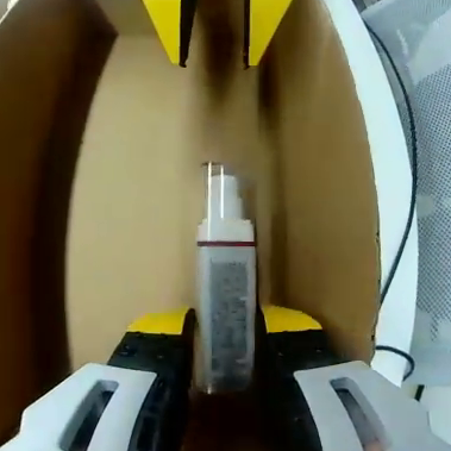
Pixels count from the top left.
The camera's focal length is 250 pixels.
I'm trying to figure out the layout here. Is the brown cardboard shoe box at <62, 175> on the left or the right of the white bottle in the photo?
=> Left
Given a maximum jaw aperture of 4 cm, is the white bottle too wide to be grasped between the jaws? (Y/N)
=> N
